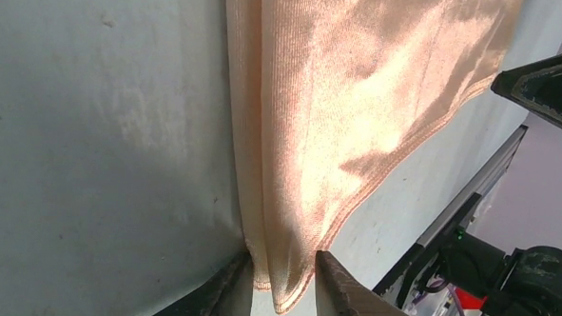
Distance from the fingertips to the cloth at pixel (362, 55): 78 millimeters.
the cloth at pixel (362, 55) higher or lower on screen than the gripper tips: Higher.
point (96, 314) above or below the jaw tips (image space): Below.
